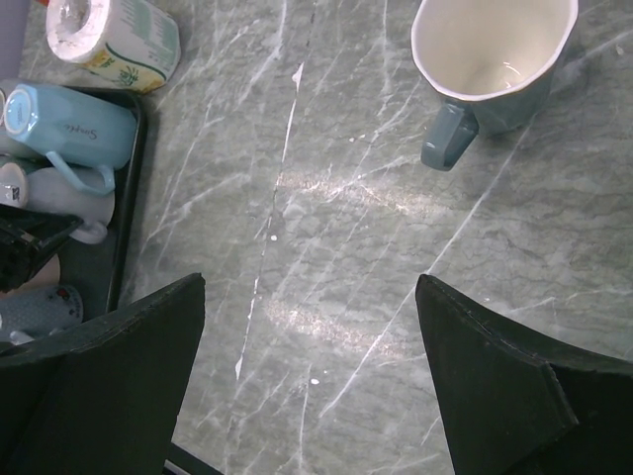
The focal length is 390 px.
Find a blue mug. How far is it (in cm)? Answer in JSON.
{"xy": [69, 126], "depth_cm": 40.6}
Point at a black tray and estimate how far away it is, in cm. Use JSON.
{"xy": [91, 267], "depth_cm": 50.4}
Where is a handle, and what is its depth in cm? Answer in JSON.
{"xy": [453, 129], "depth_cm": 22.3}
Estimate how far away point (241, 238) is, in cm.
40.5
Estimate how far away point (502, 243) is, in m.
0.300
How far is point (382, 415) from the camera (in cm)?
33.5
